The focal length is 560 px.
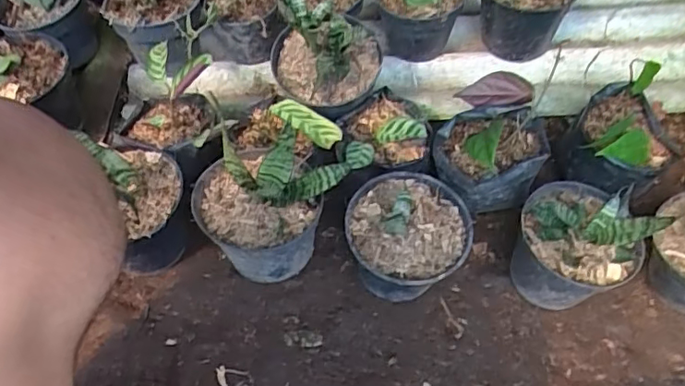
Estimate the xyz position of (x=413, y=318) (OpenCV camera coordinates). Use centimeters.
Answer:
(7.7, 13.6, 60.8)

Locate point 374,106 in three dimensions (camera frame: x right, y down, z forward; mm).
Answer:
(39, -105, 678)

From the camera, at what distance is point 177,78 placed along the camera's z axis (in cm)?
61.1

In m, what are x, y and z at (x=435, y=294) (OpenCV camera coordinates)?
(0.103, 0.112, 0.621)

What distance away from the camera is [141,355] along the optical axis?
0.589 m

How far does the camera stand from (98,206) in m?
0.207

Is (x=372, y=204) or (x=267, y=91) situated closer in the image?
(x=372, y=204)

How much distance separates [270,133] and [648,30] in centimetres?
57.9

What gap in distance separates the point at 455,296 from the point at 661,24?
536mm

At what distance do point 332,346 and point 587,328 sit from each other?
0.274 m

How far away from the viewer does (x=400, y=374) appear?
1.883ft

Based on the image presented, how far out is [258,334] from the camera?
59.9 centimetres

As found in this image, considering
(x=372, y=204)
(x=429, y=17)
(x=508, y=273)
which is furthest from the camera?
(x=429, y=17)

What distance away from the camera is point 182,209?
2.219ft

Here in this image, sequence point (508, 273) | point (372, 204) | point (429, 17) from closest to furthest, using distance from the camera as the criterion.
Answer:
point (372, 204), point (508, 273), point (429, 17)

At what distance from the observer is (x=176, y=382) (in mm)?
575

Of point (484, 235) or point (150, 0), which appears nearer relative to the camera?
point (484, 235)

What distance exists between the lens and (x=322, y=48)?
660 mm

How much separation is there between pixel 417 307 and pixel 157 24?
0.476 meters

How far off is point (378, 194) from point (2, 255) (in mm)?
435

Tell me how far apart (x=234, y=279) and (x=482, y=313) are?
0.905ft

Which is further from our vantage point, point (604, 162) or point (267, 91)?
point (267, 91)

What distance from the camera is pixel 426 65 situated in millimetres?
785
